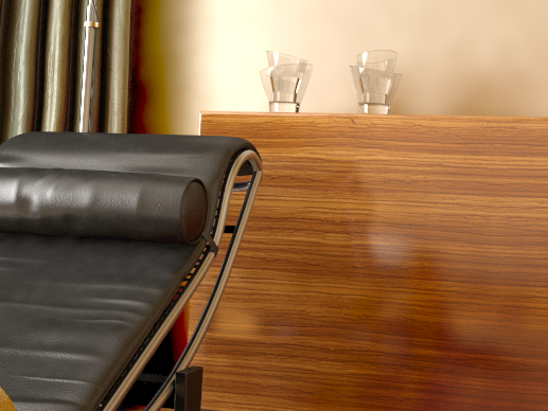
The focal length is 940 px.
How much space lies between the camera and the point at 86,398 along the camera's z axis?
1.54 m

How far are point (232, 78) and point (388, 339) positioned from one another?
3.54 feet

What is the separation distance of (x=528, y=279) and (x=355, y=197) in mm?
493

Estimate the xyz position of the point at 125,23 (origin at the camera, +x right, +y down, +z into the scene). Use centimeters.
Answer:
(-46, -57, 295)

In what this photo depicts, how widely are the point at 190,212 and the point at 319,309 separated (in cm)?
78

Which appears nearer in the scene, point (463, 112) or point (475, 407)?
point (475, 407)

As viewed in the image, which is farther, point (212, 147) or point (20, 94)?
point (20, 94)

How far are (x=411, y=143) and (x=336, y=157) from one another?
0.21 meters

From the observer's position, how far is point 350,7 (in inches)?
116

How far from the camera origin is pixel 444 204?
2.39 meters

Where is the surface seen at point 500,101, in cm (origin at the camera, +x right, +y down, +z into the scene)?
(69, -31, 277)

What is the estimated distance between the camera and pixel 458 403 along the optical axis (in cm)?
238

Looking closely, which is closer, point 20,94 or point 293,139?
point 293,139

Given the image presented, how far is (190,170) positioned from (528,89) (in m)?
1.24

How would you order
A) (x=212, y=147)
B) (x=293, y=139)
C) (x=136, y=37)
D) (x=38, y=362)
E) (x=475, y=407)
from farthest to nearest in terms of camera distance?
(x=136, y=37)
(x=293, y=139)
(x=475, y=407)
(x=212, y=147)
(x=38, y=362)

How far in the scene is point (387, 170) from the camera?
8.01 feet

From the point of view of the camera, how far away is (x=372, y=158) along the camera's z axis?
2.46 meters

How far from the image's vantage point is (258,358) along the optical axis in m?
2.56

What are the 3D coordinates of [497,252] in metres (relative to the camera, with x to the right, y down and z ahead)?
(0.57, 0.12, 2.34)

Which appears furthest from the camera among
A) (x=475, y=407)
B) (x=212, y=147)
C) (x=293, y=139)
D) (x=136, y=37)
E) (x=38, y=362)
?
(x=136, y=37)

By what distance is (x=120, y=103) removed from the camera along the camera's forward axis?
2937mm

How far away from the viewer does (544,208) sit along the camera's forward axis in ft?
7.55

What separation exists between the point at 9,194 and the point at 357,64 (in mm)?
1082
